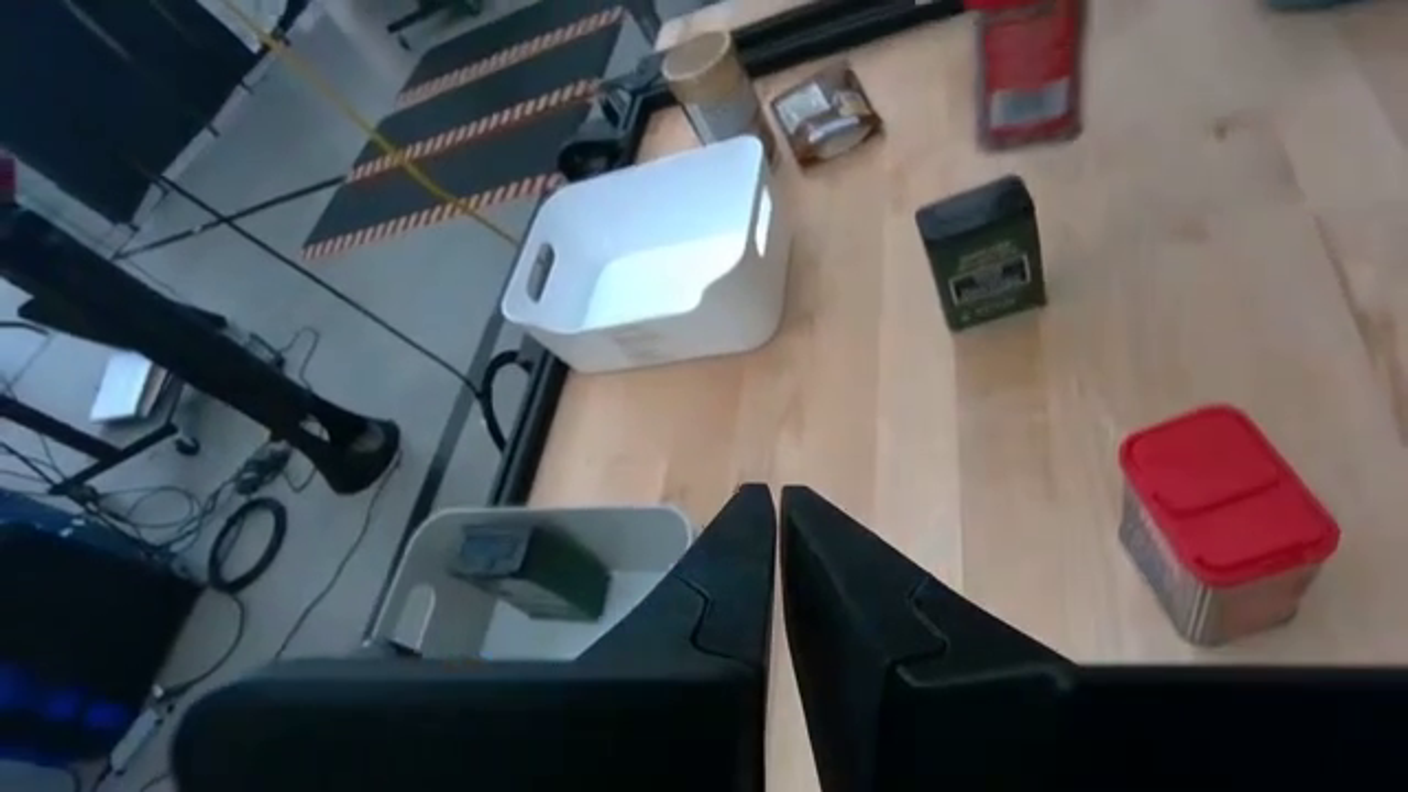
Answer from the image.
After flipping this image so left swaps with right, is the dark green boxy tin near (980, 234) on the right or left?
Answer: left
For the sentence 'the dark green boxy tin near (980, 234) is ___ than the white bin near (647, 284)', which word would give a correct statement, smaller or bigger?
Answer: smaller
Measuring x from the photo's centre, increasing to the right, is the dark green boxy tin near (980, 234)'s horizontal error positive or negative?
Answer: positive
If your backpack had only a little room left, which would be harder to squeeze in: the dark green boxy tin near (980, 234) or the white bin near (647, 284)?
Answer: the white bin
